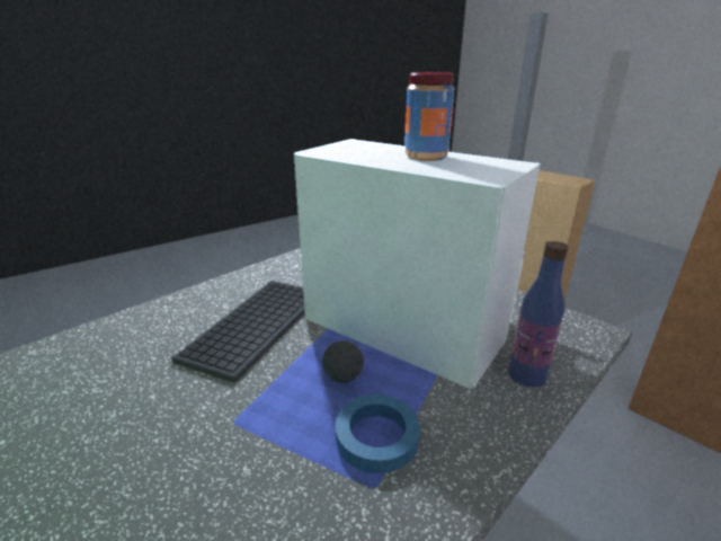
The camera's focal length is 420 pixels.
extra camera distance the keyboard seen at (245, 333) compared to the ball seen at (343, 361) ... 13.2 cm
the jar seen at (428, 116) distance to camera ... 61.8 cm
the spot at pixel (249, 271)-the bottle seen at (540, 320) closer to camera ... the bottle seen at (540, 320)
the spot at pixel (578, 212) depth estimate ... 184.1 cm
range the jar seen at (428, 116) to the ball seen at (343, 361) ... 38.3 cm
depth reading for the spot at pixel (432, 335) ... 67.2 cm
